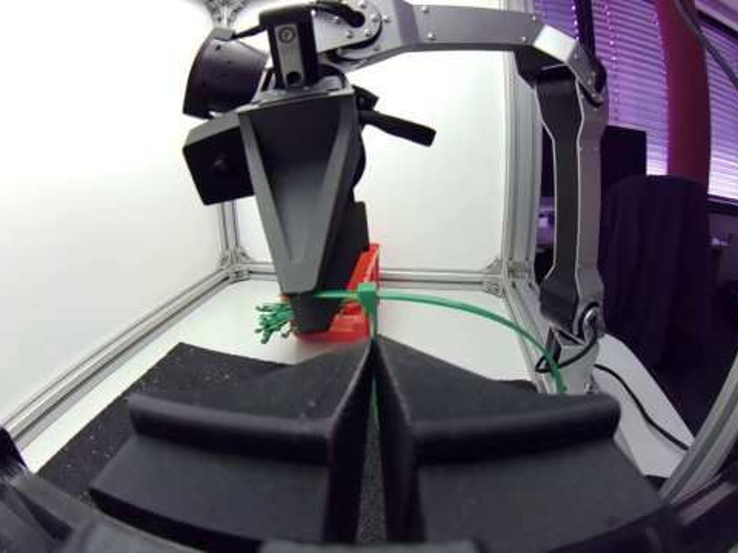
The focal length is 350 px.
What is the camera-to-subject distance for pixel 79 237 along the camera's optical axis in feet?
1.43

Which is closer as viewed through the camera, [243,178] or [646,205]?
[243,178]

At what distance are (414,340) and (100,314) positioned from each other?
0.57 m

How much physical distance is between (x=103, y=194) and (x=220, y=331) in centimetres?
34.6

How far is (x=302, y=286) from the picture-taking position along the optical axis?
106mm

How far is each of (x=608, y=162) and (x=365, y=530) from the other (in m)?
1.90

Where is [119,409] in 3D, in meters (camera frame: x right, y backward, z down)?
(-0.353, -0.376, 0.196)

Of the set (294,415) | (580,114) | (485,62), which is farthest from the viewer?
(485,62)

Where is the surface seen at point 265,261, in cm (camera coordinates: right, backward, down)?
(-27.9, -91.0, -3.7)

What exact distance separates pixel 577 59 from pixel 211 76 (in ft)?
1.12

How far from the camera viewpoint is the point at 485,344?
1.883 feet

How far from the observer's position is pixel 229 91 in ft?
0.61

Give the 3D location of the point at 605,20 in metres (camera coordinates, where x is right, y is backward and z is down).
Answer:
(1.760, -1.599, -1.852)

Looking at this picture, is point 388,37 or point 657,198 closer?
point 388,37

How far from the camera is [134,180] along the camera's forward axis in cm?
55.2

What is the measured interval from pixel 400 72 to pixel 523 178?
1.184ft

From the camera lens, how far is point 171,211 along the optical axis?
2.218ft

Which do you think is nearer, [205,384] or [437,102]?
[205,384]

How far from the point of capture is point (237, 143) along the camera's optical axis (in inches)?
6.60

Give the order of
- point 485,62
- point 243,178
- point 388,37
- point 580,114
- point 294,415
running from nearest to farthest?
point 294,415 → point 243,178 → point 388,37 → point 580,114 → point 485,62

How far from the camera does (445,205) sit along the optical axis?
2.534 ft

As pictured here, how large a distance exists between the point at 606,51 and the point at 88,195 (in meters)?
2.96

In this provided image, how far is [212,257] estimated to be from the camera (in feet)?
2.78
